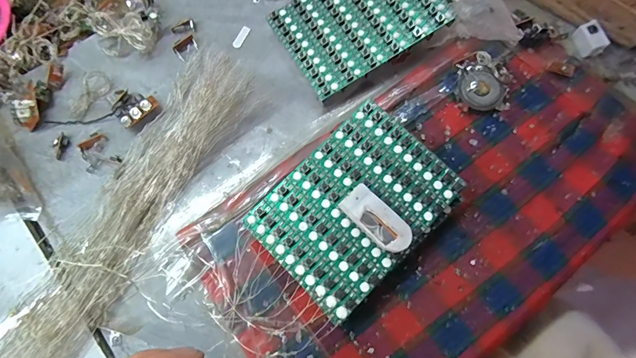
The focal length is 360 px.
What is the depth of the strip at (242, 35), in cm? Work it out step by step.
Endpoints: (248, 27), (234, 48)
Actual size ~ 2.2 cm
Apparent size = sqrt((248 - 234)**2 + (48 - 27)**2) = 25 px
Depth = focal length * actual size / apparent size = 360 * 2.2 / 25 = 31.7 cm
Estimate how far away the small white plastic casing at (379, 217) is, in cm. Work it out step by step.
Endpoints: (348, 193), (407, 248)
Actual size ~ 5.4 cm
Apparent size = sqrt((407 - 348)**2 + (248 - 193)**2) = 81 px
Depth = focal length * actual size / apparent size = 360 * 5.4 / 81 = 24.0 cm
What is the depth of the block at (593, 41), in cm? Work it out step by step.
Endpoints: (574, 47), (604, 32)
Actual size ~ 3.0 cm
Apparent size = sqrt((604 - 574)**2 + (47 - 32)**2) = 34 px
Depth = focal length * actual size / apparent size = 360 * 3.0 / 34 = 31.8 cm
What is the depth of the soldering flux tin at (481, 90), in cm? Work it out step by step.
Endpoints: (456, 89), (506, 90)
Actual size ~ 4.1 cm
Apparent size = sqrt((506 - 456)**2 + (90 - 89)**2) = 50 px
Depth = focal length * actual size / apparent size = 360 * 4.1 / 50 = 29.5 cm
